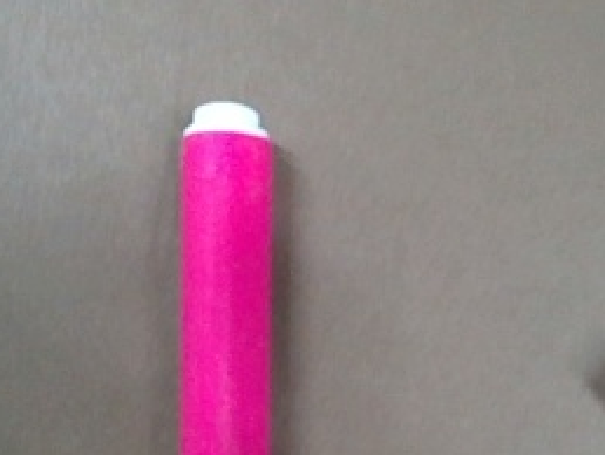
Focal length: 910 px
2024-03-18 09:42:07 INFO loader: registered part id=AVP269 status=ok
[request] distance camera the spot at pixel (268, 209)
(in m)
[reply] 0.156 meters
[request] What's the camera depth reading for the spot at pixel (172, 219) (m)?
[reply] 0.166 meters
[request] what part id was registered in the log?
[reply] AVP269
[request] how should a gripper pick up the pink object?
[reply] close gently on both sides of its pink body and keep it from rolling away.
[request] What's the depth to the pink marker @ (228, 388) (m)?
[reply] 0.146 meters
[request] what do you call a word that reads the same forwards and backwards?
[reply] a palindrome
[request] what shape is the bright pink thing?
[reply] it's a long, straight cylinder with a narrower stepped end.
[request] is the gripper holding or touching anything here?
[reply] no, i can't see a gripper holding or touching anything.
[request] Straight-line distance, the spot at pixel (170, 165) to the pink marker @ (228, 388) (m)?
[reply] 0.045 meters
